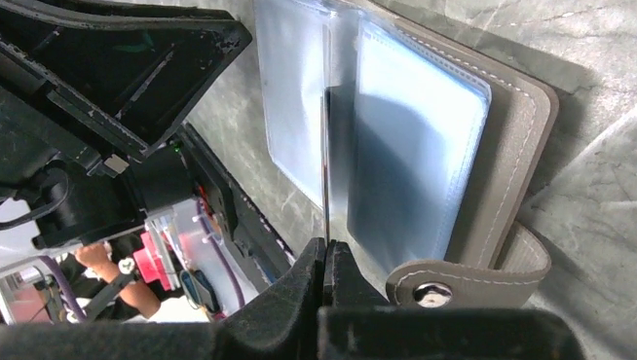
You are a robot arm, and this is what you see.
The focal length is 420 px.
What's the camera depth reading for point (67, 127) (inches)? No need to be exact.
8 in.
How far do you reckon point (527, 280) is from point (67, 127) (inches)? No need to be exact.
8 in.
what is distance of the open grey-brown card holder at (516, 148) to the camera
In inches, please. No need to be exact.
4 in.
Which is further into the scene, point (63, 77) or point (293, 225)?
Point (293, 225).
